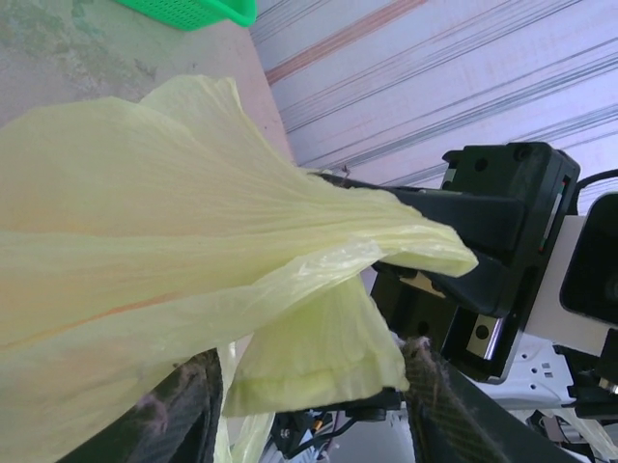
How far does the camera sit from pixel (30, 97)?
From the lens, pixel (30, 97) is about 31.8 cm away.
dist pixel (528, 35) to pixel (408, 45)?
Measured point to point, pixel (528, 35) and pixel (408, 45) are 19.0 cm apart.
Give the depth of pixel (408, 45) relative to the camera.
In this image, the depth of pixel (408, 45) is roughly 67.6 cm.
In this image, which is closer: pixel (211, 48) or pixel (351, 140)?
In the depth comparison of pixel (211, 48) and pixel (351, 140), the closer one is pixel (211, 48).
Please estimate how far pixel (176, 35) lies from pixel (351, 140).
In the real scene, pixel (176, 35) and pixel (351, 140) are separated by 37.3 cm, point to point.
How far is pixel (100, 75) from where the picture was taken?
The camera's distance to pixel (100, 75) comes out to 38.9 cm.
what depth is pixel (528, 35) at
Seen from the camera, pixel (528, 35) lies at a depth of 60.6 cm.
